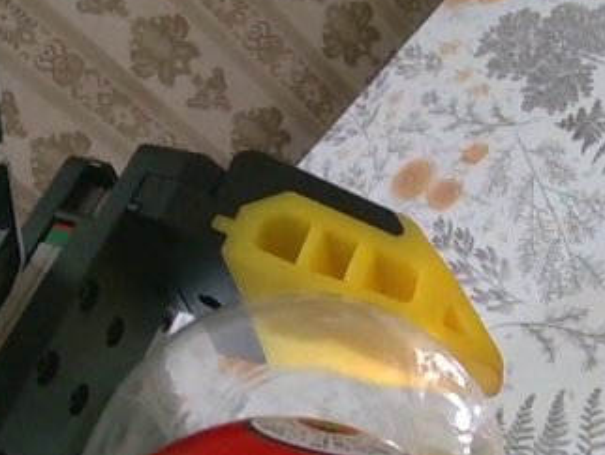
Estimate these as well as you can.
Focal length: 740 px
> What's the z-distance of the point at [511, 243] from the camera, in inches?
About 19.6 in.
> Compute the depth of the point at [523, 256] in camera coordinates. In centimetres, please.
The point at [523, 256] sits about 48.5 cm away.
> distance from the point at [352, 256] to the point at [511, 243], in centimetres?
Straight line: 37.2 cm.
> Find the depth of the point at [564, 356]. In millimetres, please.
427 mm, roughly.
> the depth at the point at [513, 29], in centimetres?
61.8 cm, roughly.
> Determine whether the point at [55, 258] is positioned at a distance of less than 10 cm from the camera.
No.
